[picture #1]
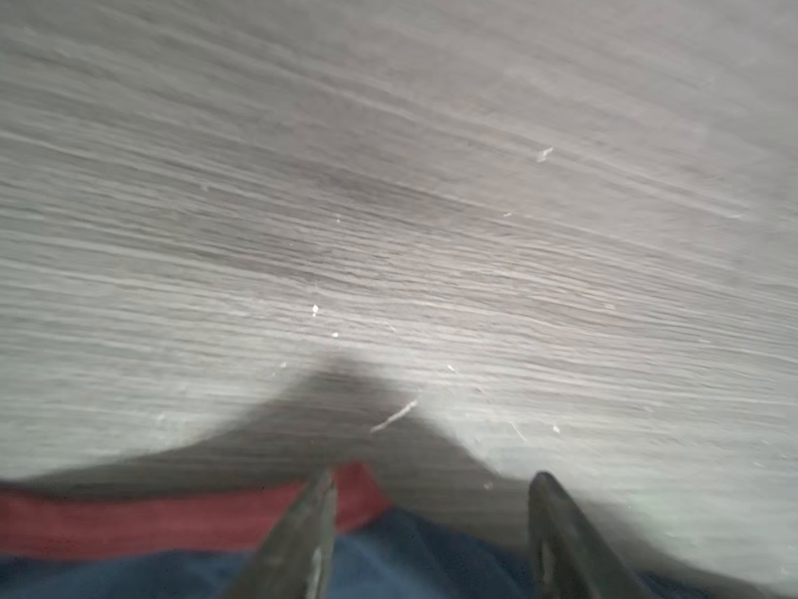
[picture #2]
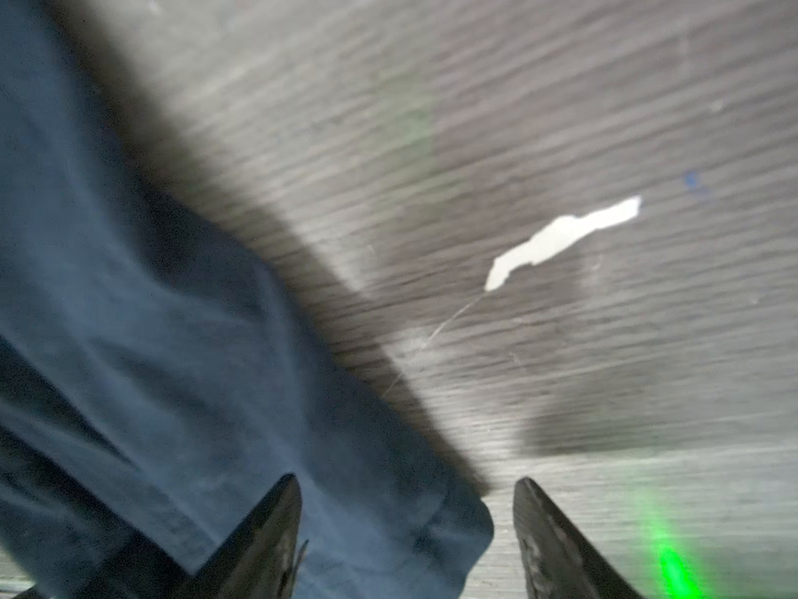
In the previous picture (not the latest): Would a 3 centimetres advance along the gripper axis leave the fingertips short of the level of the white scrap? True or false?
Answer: true
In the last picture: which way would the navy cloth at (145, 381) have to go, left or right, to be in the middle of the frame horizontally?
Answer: right
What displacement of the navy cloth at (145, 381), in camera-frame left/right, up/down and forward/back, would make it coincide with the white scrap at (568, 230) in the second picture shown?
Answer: 10.6 centimetres right, then 3.5 centimetres up, then 2.2 centimetres back
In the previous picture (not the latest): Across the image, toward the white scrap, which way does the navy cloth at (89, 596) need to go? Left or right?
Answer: right
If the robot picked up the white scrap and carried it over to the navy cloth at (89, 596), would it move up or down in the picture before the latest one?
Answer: down
